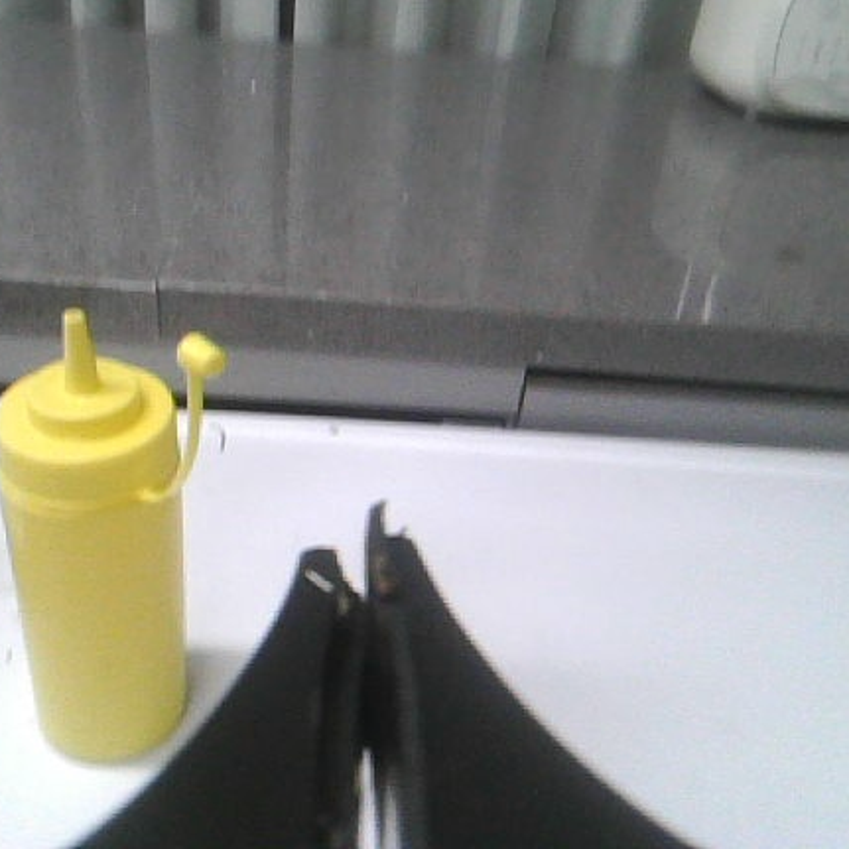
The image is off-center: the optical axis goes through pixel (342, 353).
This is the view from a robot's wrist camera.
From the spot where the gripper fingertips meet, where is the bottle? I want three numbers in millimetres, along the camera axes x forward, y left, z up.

(217, 88, -40)

